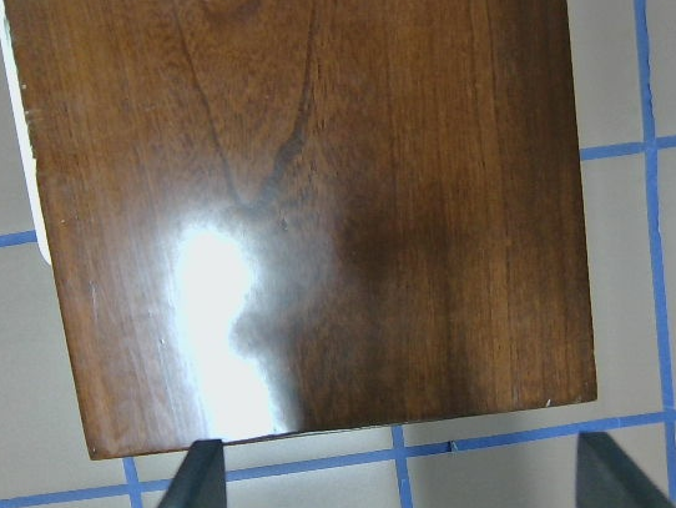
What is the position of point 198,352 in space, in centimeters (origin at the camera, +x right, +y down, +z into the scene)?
(-6.9, 4.9, 29.0)

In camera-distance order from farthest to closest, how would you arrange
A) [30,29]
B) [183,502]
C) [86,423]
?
[86,423] > [30,29] > [183,502]

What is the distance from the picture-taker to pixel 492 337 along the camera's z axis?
0.937ft

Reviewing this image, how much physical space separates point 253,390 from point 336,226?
0.302 ft

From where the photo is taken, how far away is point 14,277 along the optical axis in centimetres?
50.7

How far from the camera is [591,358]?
0.29 metres

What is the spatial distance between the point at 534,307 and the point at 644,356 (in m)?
0.29

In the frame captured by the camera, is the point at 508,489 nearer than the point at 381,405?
No

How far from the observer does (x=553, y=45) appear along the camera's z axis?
265 millimetres

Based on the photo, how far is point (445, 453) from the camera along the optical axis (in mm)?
520

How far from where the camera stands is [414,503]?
527 mm

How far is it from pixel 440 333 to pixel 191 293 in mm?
124

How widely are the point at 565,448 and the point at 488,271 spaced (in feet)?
1.04

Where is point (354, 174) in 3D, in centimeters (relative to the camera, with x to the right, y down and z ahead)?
(0.8, -3.8, 27.6)

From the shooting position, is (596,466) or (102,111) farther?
(102,111)

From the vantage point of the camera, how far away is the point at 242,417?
0.966 feet

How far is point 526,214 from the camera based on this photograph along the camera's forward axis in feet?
0.91

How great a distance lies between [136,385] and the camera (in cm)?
29.3

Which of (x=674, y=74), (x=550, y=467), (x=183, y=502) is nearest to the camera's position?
(x=183, y=502)

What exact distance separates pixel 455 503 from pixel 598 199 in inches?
11.75

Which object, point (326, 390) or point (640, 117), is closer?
point (326, 390)

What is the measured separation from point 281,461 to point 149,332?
11.01 inches

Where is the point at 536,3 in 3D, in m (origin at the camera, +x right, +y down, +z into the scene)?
(0.092, -0.116, 0.263)
